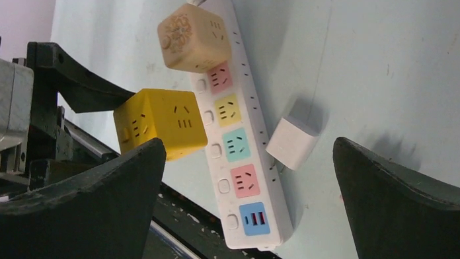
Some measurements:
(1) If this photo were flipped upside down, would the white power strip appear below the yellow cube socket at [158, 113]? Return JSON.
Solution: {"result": "no"}
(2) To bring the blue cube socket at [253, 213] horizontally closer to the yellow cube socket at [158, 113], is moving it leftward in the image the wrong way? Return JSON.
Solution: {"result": "no"}
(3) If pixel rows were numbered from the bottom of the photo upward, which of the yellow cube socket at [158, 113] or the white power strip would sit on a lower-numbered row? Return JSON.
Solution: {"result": "the white power strip"}
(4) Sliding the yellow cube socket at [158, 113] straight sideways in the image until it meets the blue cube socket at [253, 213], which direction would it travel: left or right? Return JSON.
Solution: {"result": "right"}
